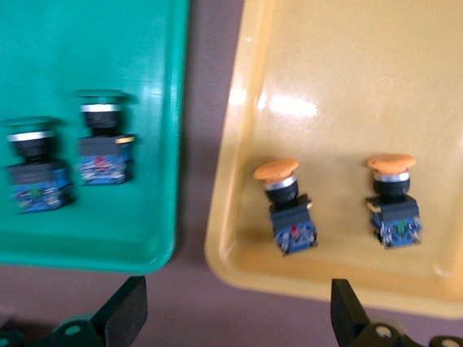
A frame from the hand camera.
how far from the green tray located at (84, 32) are the gripper tips right now
Measure in millimetres. Roughly is fine.
=> About 250 millimetres from the green tray located at (84, 32).
What is the remaining forward travel for the fingers to reach the yellow-orange-capped button located at (275, 171) in millimetres? Roughly is fine.
=> Roughly 106 millimetres ahead of the tips.
The yellow-orange-capped button located at (275, 171) — left of the gripper or not? (yes/no)
=> No.
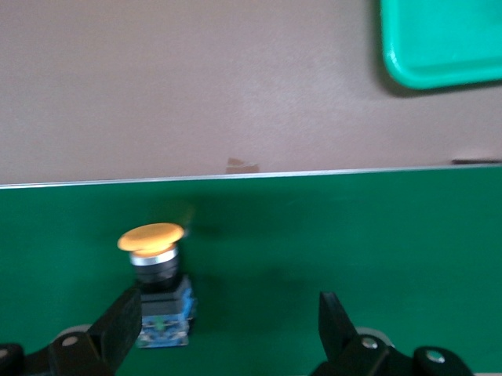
how far from the green tray located at (443, 42) are the gripper tips right now
Measure in millimetres. Roughly is fine.
=> About 269 millimetres from the green tray located at (443, 42).
What is the remaining forward travel for the fingers to reach the yellow button located at (149, 240) in millimetres? Roughly is fine.
=> Roughly 27 millimetres ahead of the tips.
The yellow button located at (149, 240) — left of the gripper or not? (yes/no)
=> Yes.
